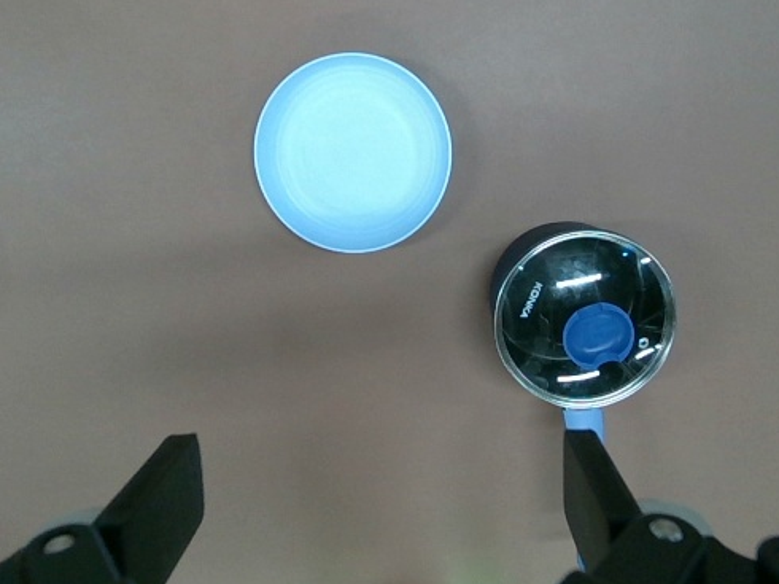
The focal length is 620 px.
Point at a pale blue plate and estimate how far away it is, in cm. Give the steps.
Position in the image: (353, 153)
Edge pixels: (352, 53), (352, 252)
Span in the image = 252 - 53 = 199 px
Physical span ≈ 20.1 cm
Depth = focal length * physical span / span in the image = 620 * 20.1 / 199 = 62.6 cm
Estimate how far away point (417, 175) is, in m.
0.641
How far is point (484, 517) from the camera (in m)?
0.698
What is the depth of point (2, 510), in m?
0.700
